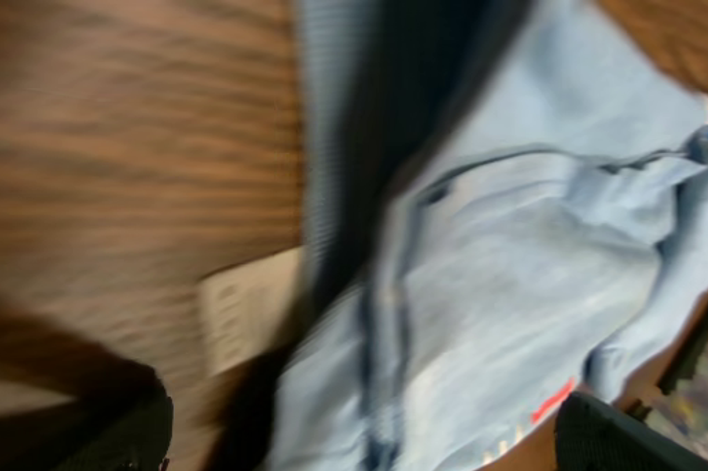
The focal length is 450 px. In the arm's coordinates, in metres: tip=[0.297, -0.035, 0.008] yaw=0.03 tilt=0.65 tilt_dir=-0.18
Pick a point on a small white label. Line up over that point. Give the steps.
Small white label: pixel (250, 295)
Going straight down, the gripper lands at: (320, 362)
Gap right in the picture ≈ -0.010 m
Gap up in the picture ≈ 0.017 m
Picture right, in the arm's axes = (cos(yaw), sin(yaw)) = (cos(0.03), sin(0.03)) = (1.000, 0.030)
Picture up, in the arm's axes = (-sin(yaw), cos(yaw)) = (-0.030, 1.000)
Move = gap right · picture right + gap up · picture up = -0.010 · (1.000, 0.030) + 0.017 · (-0.030, 1.000) = (-0.011, 0.017) m
Target = tip + move = (0.297, -0.035) + (-0.011, 0.017) = (0.286, -0.018) m
Distance to move = √((-0.011)² + 0.017²) = 0.02025 m
Lined up to begin with (within 0.02 m)? 0.02025 ≥ 0.02, so no
